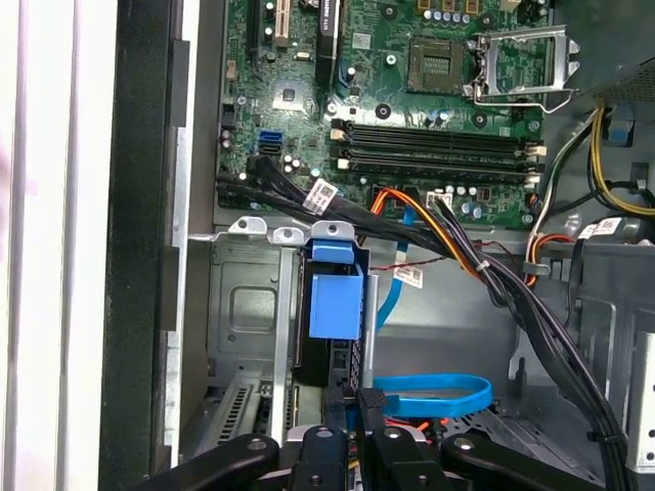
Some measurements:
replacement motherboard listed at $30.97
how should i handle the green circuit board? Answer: hold it by the edges, ground yourself first
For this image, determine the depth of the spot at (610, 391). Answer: Looks like 23.5 centimeters.
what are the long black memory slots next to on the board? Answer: they're next to the cpu socket with the open metal frame.
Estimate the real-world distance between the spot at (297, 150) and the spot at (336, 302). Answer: That's roughly 17.0 centimeters.
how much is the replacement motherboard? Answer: $30.97
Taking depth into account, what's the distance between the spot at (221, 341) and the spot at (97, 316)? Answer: It's about 10.1 centimeters.
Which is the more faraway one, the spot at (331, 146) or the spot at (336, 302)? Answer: I think the spot at (331, 146).
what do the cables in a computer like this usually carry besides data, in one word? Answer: power
